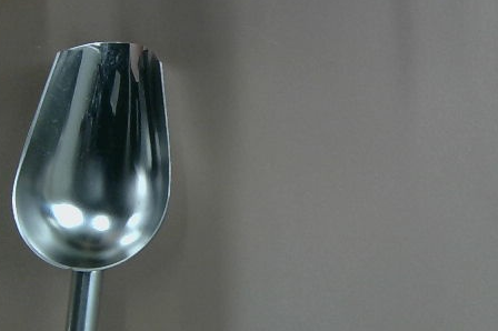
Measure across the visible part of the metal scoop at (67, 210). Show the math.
Real span ≈ 8.9 cm
Endpoints: (13, 195), (153, 234)
Span in the image = sqrt((153 - 13)^2 + (234 - 195)^2) = 145 px
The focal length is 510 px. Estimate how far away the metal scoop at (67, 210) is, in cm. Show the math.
Depth = focal length * real span / span in the image = 510 * 8.9 / 145 = 31.3 cm
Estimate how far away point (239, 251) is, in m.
0.36
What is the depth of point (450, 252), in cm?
35.9
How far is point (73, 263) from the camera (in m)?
0.31
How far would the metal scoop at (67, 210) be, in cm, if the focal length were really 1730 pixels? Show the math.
Depth = focal length * real span / span in the image = 1730 * 8.9 / 145 = 106.2 cm
